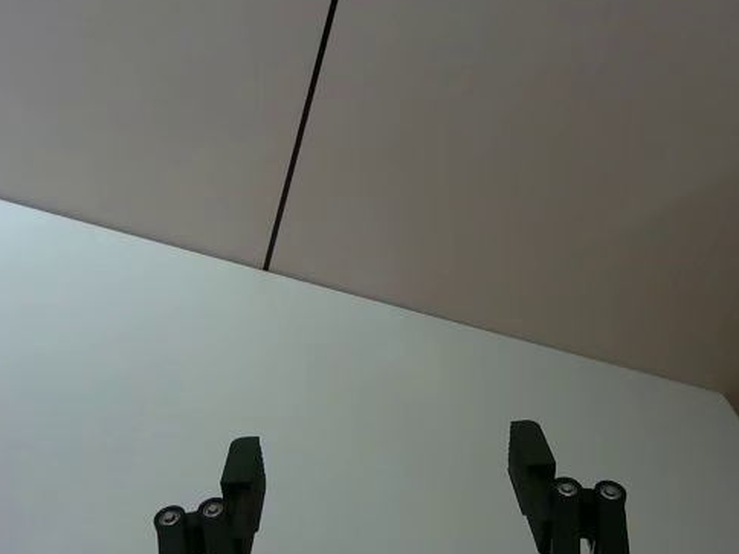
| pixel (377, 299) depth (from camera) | 49.3 centimeters |
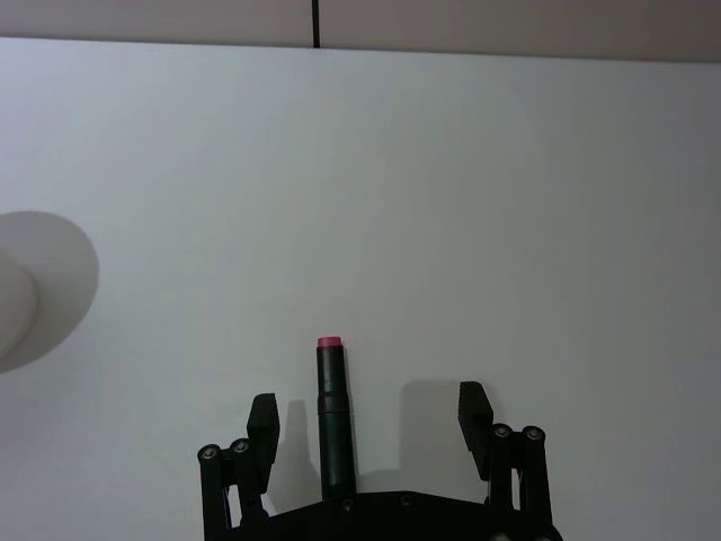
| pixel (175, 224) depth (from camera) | 26.3 centimeters |
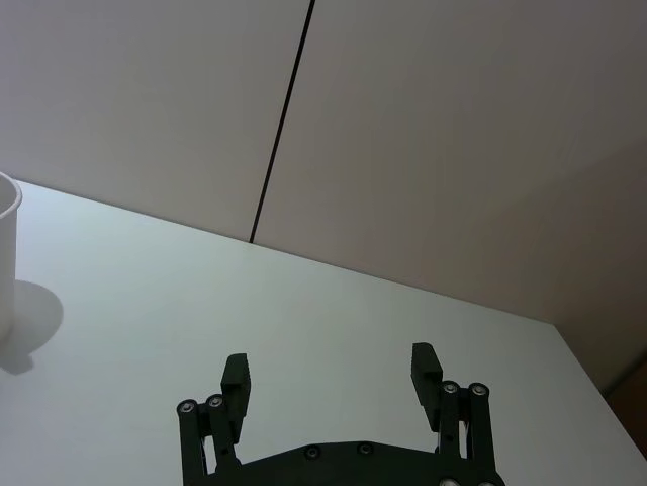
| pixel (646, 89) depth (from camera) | 36.1 centimeters |
